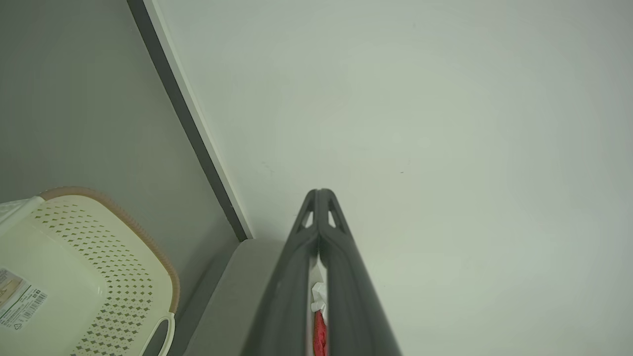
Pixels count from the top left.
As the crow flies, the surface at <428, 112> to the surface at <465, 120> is 8.6cm.
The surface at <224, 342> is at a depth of 52.0cm.
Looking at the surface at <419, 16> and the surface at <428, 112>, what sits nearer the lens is the surface at <419, 16>.
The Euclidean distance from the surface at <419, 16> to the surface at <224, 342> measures 81.1cm.
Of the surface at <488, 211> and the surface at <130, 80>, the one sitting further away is the surface at <488, 211>.
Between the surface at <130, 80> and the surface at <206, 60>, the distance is 18.2cm.
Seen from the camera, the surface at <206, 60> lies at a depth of 54.7cm.
